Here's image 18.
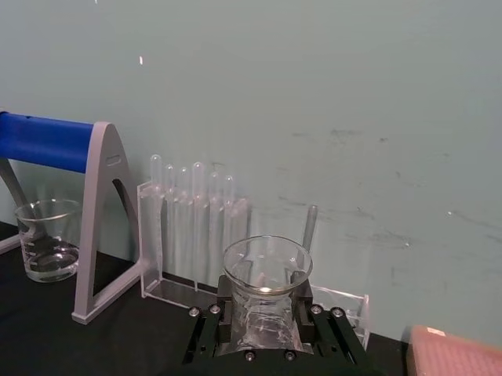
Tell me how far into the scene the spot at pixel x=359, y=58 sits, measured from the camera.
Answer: Measured from the camera, the spot at pixel x=359, y=58 is 35.9 cm away.
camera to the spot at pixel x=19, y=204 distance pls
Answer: The depth of the spot at pixel x=19, y=204 is 61.2 cm.
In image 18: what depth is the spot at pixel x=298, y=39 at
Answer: Along the camera's viewing axis, the spot at pixel x=298, y=39 is 37.7 cm out.
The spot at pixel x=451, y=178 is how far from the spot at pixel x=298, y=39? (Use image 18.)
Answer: As the crow flies, the spot at pixel x=298, y=39 to the spot at pixel x=451, y=178 is 24.7 cm.
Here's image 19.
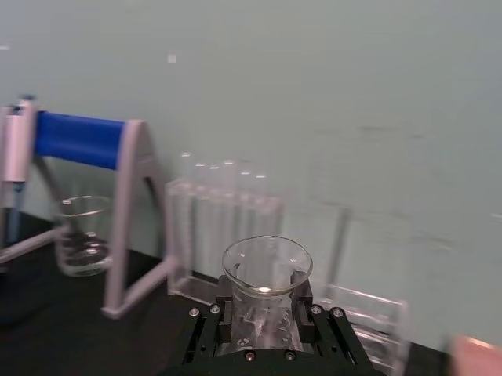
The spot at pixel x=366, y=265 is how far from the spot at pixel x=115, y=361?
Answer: The Euclidean distance from the spot at pixel x=115, y=361 to the spot at pixel x=366, y=265 measures 34.5 cm.
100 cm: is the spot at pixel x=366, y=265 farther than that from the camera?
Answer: No
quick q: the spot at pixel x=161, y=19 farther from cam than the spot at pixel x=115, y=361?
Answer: Yes
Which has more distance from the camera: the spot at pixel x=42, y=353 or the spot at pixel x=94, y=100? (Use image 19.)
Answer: Comparing how far the spot at pixel x=94, y=100 and the spot at pixel x=42, y=353 are from the camera, the farther is the spot at pixel x=94, y=100.
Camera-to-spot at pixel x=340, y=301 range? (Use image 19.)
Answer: Measured from the camera, the spot at pixel x=340, y=301 is 44.2 cm away.
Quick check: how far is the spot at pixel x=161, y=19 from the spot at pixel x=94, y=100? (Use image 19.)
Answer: The distance from the spot at pixel x=161, y=19 to the spot at pixel x=94, y=100 is 20.6 cm.
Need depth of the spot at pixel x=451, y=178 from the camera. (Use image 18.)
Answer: The picture puts the spot at pixel x=451, y=178 at a depth of 36.1 cm.
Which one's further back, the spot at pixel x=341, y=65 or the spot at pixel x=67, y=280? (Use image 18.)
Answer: Of the two, the spot at pixel x=341, y=65 and the spot at pixel x=67, y=280, the farther is the spot at pixel x=67, y=280.
